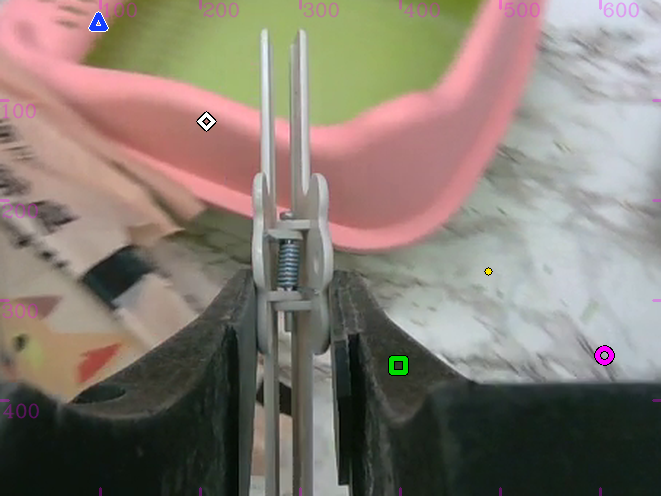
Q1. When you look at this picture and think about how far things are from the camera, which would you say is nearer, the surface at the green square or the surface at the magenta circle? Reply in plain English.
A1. The surface at the green square is closer to the camera.

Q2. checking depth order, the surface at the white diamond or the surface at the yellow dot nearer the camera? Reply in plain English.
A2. The closer one is the surface at the white diamond.

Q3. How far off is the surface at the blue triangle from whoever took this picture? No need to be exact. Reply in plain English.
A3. 40cm from the camera.

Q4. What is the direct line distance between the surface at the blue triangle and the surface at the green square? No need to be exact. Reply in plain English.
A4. Best guess: 40cm.

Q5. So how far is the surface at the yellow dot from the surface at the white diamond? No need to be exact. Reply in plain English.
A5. About 22cm.

